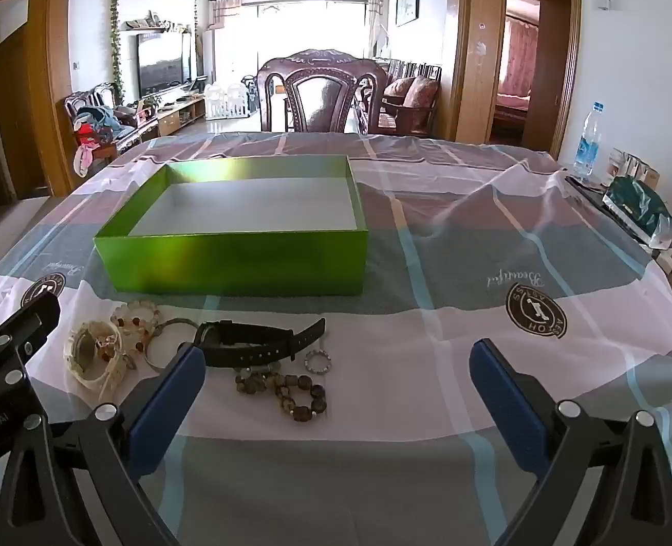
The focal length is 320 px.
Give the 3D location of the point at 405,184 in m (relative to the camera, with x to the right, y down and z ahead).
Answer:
(0.122, -0.153, 0.529)

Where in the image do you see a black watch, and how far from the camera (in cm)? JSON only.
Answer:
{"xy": [261, 339], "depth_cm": 24.4}

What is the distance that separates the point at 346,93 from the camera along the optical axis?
96.5 cm

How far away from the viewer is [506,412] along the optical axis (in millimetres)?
77

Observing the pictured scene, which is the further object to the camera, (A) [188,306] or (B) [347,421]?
(A) [188,306]

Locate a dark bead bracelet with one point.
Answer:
(287,390)

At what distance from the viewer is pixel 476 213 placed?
17.84 inches

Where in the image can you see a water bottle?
(589,141)

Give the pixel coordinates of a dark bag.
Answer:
(639, 207)

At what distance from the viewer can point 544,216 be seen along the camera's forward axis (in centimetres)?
45.3

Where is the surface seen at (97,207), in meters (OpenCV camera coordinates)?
(-0.444, -0.114, 0.457)

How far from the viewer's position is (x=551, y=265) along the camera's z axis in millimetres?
355

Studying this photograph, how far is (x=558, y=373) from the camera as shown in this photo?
228 millimetres

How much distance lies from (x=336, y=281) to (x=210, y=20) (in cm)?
639.6

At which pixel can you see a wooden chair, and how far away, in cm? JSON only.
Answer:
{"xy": [323, 92], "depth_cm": 96.4}

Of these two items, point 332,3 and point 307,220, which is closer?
point 307,220

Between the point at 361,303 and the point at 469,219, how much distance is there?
24.2cm

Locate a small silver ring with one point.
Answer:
(318,362)

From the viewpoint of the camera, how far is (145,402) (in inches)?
2.74

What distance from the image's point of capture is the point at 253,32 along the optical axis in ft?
14.19

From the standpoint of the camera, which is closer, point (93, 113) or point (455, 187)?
point (455, 187)

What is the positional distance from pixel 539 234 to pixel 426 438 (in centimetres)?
37.2

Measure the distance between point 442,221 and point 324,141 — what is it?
424 mm
